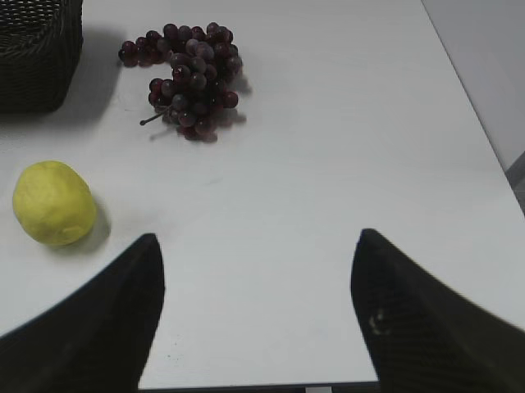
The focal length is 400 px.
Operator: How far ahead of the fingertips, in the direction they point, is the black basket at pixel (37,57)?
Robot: 30.5 cm
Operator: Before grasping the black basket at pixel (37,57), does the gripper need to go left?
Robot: yes
